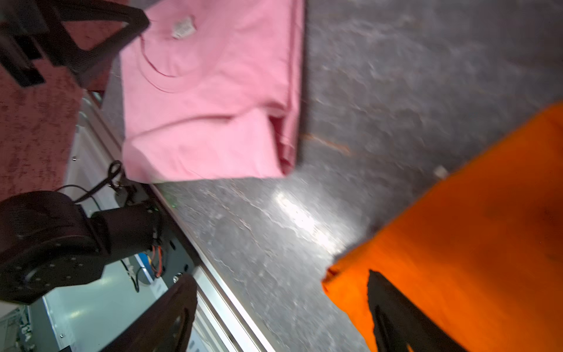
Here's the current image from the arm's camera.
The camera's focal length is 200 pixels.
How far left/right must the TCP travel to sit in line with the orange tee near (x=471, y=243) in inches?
right 4.7
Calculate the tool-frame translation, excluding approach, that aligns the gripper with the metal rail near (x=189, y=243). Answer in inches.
left 4.6, then down 4.1
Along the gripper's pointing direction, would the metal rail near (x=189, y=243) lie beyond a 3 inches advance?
yep
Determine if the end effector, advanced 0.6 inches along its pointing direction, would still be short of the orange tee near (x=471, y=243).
yep
